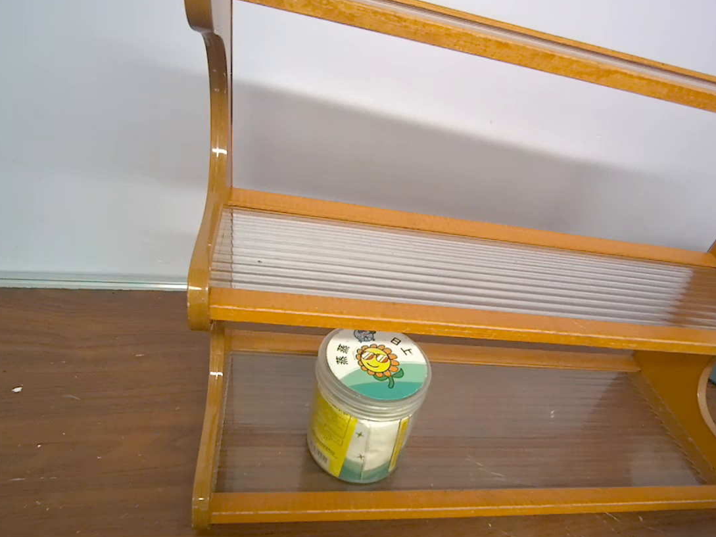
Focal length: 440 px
### Could you work out the distance between the spot at (61, 374) and the spot at (480, 320), in inches? Return JSON.
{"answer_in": 14.3}

### At what distance from the camera does the spot at (480, 320) appear, in inches? Return JSON.
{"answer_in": 10.9}

### So how far away from us is the spot at (435, 113) in this picture, in inches? Return JSON.
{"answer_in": 19.8}

### Is the camera more than 5.5 inches away from the spot at (655, 321)? Return JSON.
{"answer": true}

